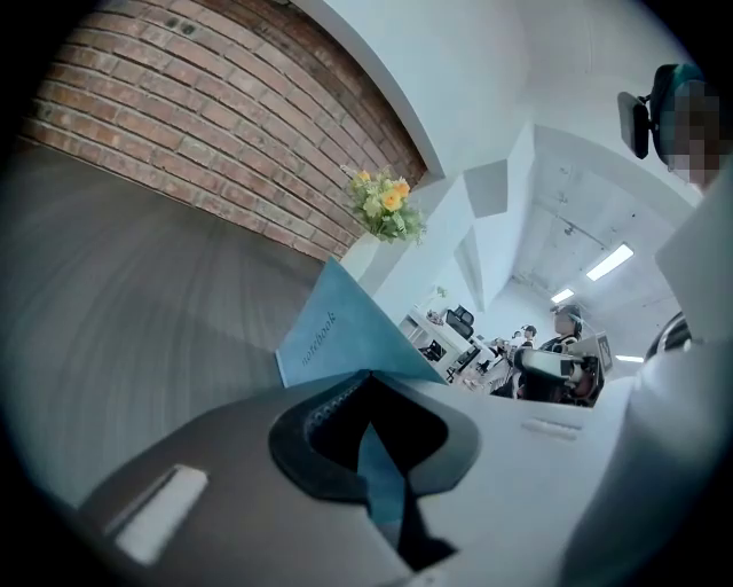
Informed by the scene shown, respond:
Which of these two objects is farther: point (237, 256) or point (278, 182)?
point (278, 182)

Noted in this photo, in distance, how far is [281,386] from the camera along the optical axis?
0.164m

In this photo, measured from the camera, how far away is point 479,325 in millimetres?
4131

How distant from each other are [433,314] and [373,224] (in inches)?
37.25

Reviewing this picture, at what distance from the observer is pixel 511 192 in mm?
676

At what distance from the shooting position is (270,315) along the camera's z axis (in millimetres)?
253

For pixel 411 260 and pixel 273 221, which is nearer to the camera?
pixel 273 221

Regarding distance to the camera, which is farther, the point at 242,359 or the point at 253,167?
the point at 253,167

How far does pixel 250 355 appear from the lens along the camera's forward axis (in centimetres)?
17.1

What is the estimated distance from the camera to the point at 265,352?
18.9 centimetres

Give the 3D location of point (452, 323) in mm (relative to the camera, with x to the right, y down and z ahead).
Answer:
(1136, 420, 2165)

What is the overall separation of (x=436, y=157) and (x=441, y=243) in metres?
0.415

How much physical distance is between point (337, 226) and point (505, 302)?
494.2 centimetres

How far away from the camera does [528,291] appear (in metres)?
3.536

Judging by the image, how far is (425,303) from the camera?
158.7 centimetres

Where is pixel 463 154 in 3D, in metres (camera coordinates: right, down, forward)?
(0.431, -0.630, 0.600)

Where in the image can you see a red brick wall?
[228,125]

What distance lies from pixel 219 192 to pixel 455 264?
1.737 metres
